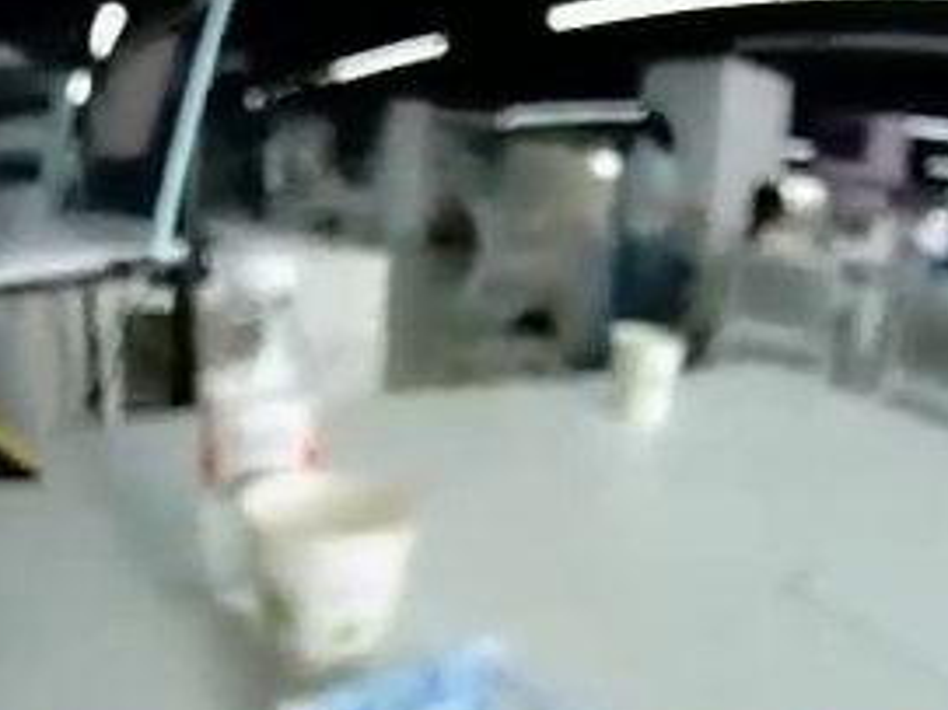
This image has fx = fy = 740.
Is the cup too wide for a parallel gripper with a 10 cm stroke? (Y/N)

N

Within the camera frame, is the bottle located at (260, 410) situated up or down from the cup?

up

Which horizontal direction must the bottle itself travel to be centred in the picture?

right

